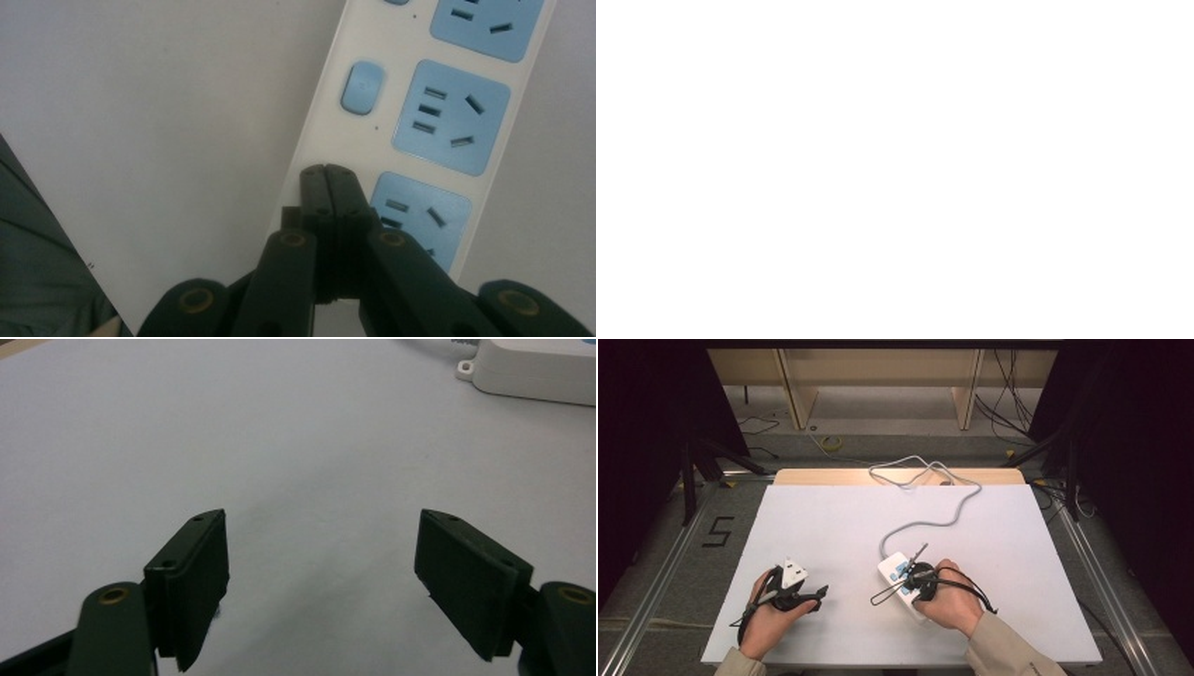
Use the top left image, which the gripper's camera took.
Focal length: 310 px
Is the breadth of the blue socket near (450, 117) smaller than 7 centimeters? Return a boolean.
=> True
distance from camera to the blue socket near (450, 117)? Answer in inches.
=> Approx. 4.2 inches.
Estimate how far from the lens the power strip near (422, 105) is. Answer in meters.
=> Approx. 0.107 meters.
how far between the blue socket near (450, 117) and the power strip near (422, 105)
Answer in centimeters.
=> Approx. 1.1 centimeters.
